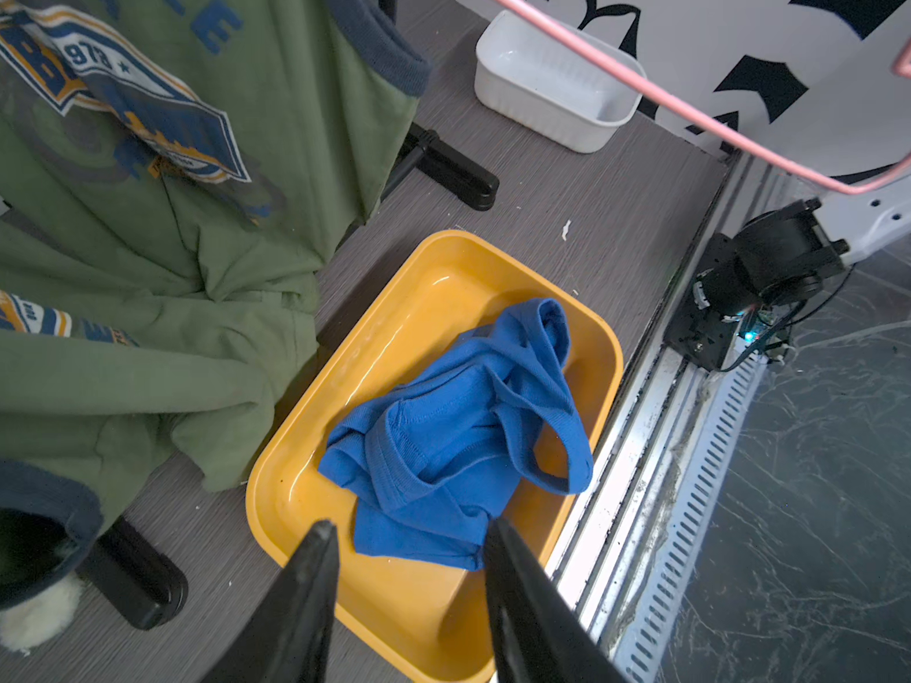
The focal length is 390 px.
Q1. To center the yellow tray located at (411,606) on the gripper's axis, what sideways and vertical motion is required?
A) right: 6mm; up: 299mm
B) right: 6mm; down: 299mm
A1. B)

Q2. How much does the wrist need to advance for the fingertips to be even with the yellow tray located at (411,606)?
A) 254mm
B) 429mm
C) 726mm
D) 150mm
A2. D)

